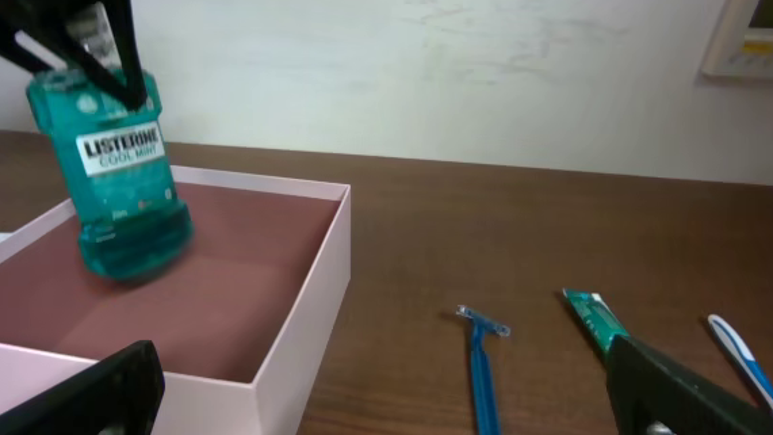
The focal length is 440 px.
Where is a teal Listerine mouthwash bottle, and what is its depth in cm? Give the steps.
Pixel: (107, 136)
Edge pixels: (87, 78), (151, 271)
Span in pixels = sqrt((151 - 87)**2 + (271 - 78)**2) = 203 px
Physical span ~ 13.2 cm
Depth = focal length * physical span / span in pixels = 440 * 13.2 / 203 = 28.6 cm
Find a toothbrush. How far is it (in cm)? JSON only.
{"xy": [730, 339], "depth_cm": 32.6}
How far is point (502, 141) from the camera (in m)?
0.604
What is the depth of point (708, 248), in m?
0.452
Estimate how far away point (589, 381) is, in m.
0.302
